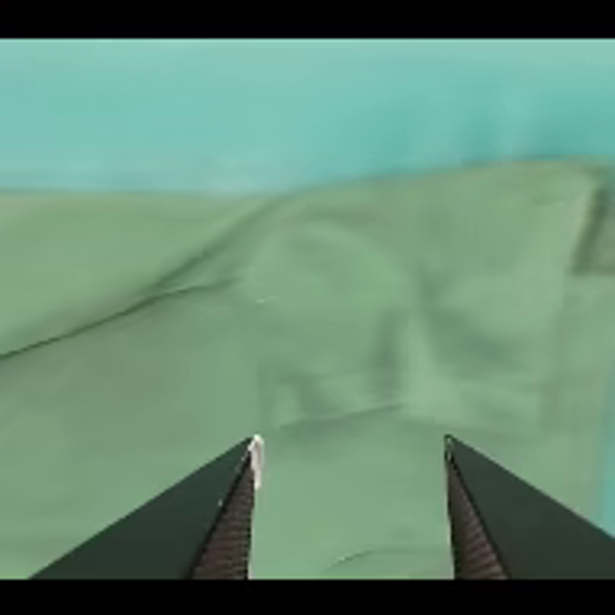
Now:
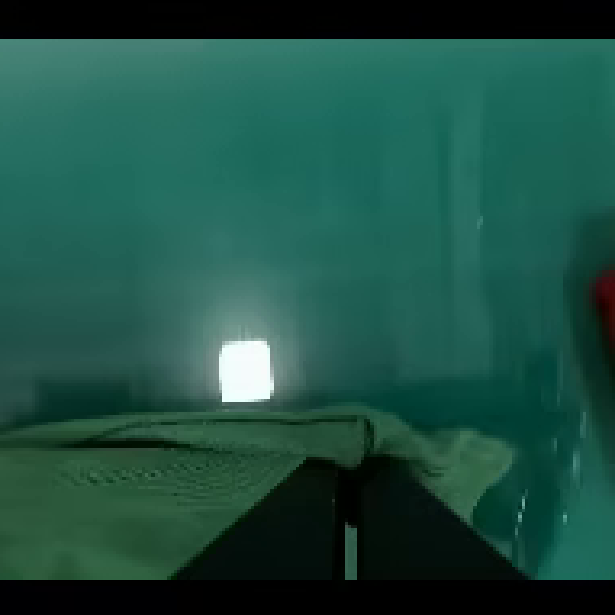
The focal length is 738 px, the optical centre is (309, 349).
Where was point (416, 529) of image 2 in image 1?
on the gripper
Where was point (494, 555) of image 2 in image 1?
on the gripper
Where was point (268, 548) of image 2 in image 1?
on the gripper
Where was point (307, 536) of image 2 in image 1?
on the gripper
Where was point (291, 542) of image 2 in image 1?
on the gripper
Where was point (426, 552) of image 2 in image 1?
on the gripper
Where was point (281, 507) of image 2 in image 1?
on the gripper
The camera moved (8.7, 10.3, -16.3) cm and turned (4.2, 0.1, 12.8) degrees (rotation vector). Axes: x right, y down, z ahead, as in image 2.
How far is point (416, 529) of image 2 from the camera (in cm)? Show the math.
In image 1: it moves with the camera, so can't triangulate
Depth: about 12.3 cm
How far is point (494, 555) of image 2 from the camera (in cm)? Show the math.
In image 1: it moves with the camera, so can't triangulate
Depth: about 11.3 cm
